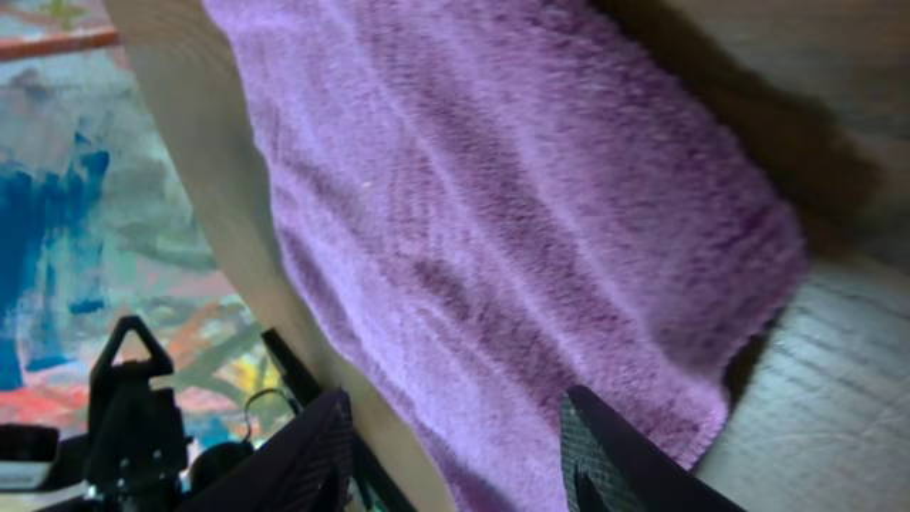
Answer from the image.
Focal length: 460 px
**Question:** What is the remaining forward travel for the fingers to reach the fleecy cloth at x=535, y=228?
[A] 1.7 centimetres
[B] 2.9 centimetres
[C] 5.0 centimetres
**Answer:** C

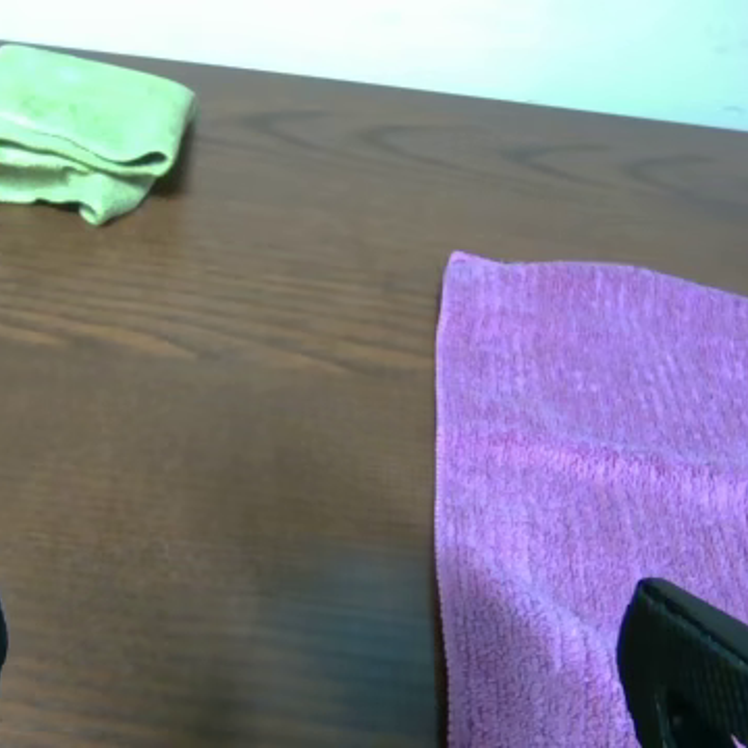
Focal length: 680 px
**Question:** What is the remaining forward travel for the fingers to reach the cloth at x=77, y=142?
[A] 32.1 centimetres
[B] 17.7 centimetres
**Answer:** A

